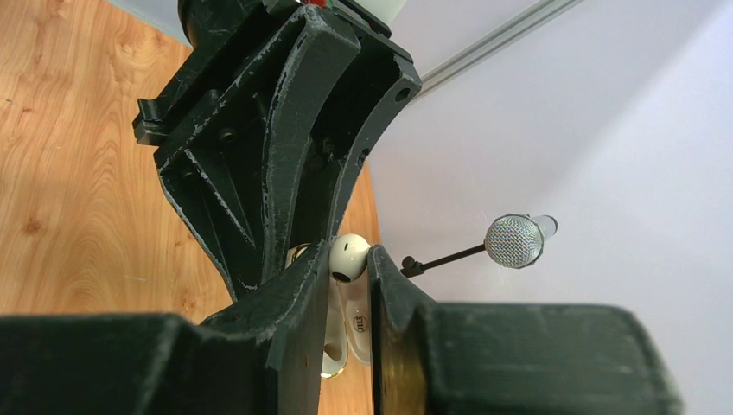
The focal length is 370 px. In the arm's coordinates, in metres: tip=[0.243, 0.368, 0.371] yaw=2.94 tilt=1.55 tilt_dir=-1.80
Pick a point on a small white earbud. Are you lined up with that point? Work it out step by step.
Small white earbud: at (349, 248)
Spot straight below the gripper: (53, 379)
Gap right in the image ≈ -0.011 m, after correcting for the viewing angle (in raw pixels, the point is right of the landing spot)
Gap up in the image ≈ -0.008 m, after correcting for the viewing angle (in raw pixels, the point is above the landing spot)
Image right, in the arm's axes = (cos(yaw), sin(yaw)) = (cos(2.94), sin(2.94)) = (-0.980, 0.200)
Image up, in the arm's axes = (-sin(yaw), cos(yaw)) = (-0.200, -0.980)
Move = gap right * image right + gap up * image up = -0.011 * (-0.980, 0.200) + (-0.008) * (-0.200, -0.980) = (0.012, 0.006) m
Goal = tip + move = (0.243, 0.368) + (0.012, 0.006) = (0.255, 0.374) m
Length of the move = sqrt(0.012^2 + 0.006^2) = 0.013 m
Lined up (within 0.02 m)? 0.013 < 0.02, so yes
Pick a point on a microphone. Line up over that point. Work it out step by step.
Microphone: at (520, 233)
Spot straight below the gripper: (53, 379)
Gap right in the image ≈ 0.190 m
Gap up in the image ≈ 0.094 m
Image right, in the arm's axes = (cos(yaw), sin(yaw)) = (cos(2.94), sin(2.94)) = (-0.980, 0.200)
Image up, in the arm's axes = (-sin(yaw), cos(yaw)) = (-0.200, -0.980)
Move = gap right * image right + gap up * image up = 0.190 * (-0.980, 0.200) + 0.094 * (-0.200, -0.980) = (-0.205, -0.054) m
Goal = tip + move = (0.243, 0.368) + (-0.205, -0.054) = (0.038, 0.314) m
Length of the move = sqrt((-0.205)^2 + (-0.054)^2) = 0.212 m
Lined up already (within 0.02 m)? 0.212 >= 0.02, so no
